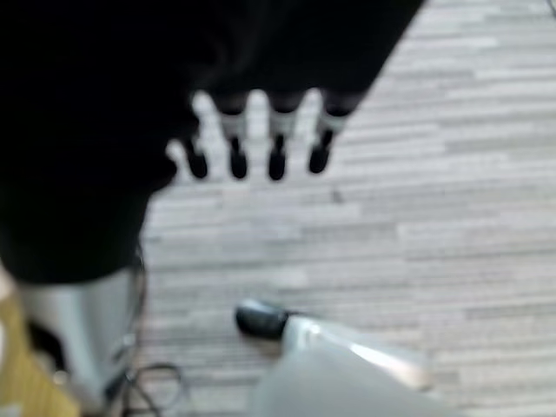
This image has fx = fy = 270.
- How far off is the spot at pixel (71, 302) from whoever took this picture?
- ~0.087 m.
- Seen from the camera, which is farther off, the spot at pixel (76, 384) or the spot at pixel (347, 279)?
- The spot at pixel (347, 279).
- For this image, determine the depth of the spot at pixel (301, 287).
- ~0.601 m.
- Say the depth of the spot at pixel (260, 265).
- ~0.625 m.
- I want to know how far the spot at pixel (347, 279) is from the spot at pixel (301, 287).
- ~0.102 m.
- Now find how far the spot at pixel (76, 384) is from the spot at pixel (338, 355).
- ~0.193 m.
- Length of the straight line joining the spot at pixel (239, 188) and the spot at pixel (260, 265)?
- ~0.204 m.
